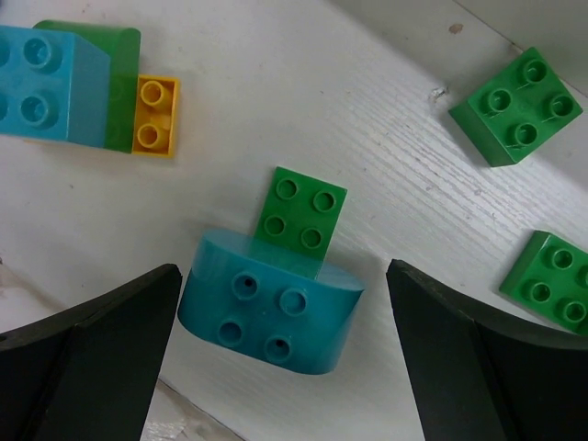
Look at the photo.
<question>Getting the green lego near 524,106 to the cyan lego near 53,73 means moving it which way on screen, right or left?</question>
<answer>left</answer>
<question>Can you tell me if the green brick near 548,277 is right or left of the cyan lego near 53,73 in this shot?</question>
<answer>right</answer>
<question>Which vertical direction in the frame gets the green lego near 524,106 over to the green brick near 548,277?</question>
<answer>down</answer>
